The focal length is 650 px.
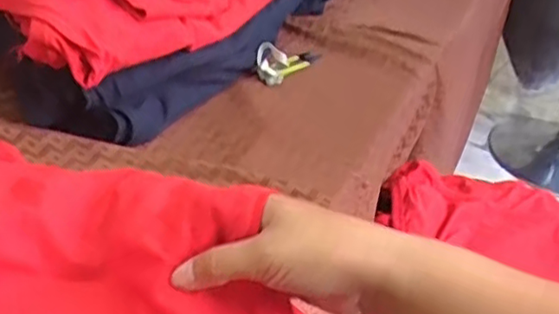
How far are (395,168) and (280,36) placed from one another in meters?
0.24

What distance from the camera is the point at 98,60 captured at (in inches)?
20.45

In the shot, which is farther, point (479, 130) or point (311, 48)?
point (479, 130)

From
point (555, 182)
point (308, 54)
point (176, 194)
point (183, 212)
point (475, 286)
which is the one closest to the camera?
point (475, 286)

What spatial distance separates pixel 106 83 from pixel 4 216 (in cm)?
20.0

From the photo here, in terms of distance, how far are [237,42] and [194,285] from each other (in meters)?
0.40

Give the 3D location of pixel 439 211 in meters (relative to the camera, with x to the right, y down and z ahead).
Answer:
(0.215, 0.073, 0.872)

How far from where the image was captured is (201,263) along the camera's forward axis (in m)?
0.34

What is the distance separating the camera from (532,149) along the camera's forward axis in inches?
79.90

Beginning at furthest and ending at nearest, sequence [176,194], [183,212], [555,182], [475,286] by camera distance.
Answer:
1. [555,182]
2. [176,194]
3. [183,212]
4. [475,286]

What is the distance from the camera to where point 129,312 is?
360 millimetres

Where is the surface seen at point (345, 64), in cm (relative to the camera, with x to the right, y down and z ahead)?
(8.3, -11.6, 81.3)

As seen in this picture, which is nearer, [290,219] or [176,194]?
[290,219]

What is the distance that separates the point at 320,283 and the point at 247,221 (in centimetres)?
5.4

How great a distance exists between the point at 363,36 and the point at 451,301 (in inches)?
23.64

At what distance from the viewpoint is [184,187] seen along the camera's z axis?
46.1cm

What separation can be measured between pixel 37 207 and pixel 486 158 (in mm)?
1740

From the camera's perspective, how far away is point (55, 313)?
0.37 metres

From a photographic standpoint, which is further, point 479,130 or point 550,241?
point 479,130

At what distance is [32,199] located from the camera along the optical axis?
0.42m

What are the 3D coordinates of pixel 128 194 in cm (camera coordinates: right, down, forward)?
(-10.6, 2.6, 45.1)

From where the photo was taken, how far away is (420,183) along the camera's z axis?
0.92m

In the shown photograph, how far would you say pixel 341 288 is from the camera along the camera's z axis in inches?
13.20
